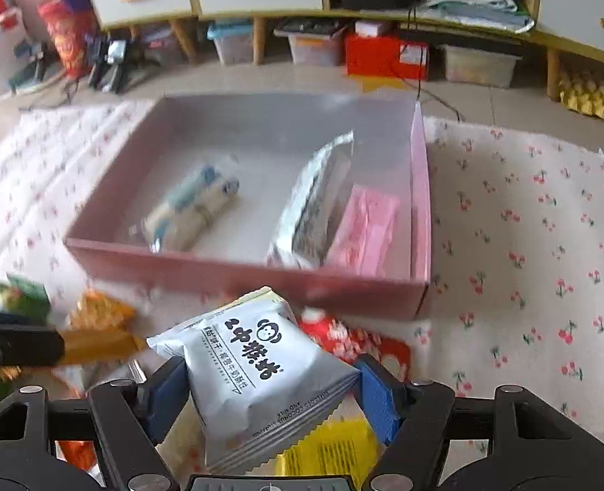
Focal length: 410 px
Input: What's the depth to the white snack pack at pixel (260,370)? Reply in plain English.
Output: The white snack pack at pixel (260,370) lies at roughly 123 millimetres from the camera.
Input: How far away does the red pack at pixel (337,331) sit from the point where this was shot? Reply in plain English.
Output: Along the camera's viewing axis, the red pack at pixel (337,331) is 234 millimetres out.
Input: In this picture, how far from the camera is the pink box at pixel (215,264)? Reply in plain English.
Output: Measured from the camera, the pink box at pixel (215,264) is 246 millimetres away.
Input: is the yellow pack at pixel (332,453) closer than 300 millimetres to the camera
Yes or no?
Output: yes
Input: Can you tell how far the surface at (598,298) is from the camera? Reply in plain English.
Output: The distance between the lens and the surface at (598,298) is 245 millimetres.
Input: Give me the depth of the surface at (245,223). Reply in plain English.
Output: In camera coordinates, the surface at (245,223) has a depth of 322 millimetres.
